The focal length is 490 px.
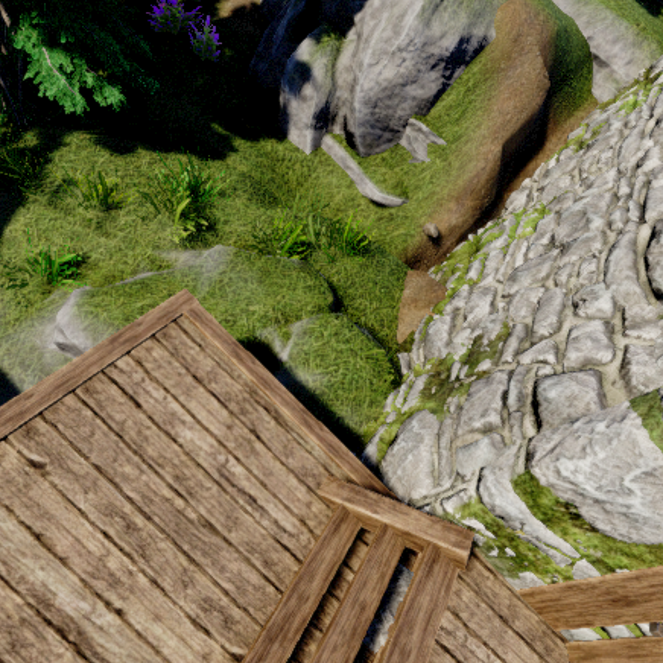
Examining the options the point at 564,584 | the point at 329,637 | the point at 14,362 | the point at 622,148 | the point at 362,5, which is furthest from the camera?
the point at 362,5

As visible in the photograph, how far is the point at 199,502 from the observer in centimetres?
322

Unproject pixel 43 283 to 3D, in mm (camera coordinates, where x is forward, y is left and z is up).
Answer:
(5693, 3347, 561)

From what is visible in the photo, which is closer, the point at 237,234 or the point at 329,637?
the point at 329,637

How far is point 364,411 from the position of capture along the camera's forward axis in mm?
5226

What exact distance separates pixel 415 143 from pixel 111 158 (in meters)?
4.16

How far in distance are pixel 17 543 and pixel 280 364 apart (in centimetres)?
285

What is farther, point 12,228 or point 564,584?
point 12,228

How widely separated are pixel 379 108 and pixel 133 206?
11.5 ft

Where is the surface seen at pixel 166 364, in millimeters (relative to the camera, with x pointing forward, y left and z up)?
(3586, 1208, -237)

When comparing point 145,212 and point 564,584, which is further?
point 145,212

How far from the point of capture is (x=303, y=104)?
7010 millimetres

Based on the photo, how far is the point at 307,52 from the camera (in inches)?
268

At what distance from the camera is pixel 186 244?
5990mm

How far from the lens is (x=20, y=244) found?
574cm

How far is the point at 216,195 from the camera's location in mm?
6278

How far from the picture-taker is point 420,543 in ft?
11.1

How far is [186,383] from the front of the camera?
11.8 ft

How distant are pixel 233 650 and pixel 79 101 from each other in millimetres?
5858

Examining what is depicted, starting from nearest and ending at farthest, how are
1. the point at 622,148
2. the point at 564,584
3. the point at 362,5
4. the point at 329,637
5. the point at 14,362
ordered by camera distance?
the point at 329,637 → the point at 564,584 → the point at 14,362 → the point at 622,148 → the point at 362,5

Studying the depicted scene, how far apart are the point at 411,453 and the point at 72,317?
3.71 metres

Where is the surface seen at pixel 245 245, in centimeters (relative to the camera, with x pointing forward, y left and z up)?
(611, 108, 108)

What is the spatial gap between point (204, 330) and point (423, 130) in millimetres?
4784
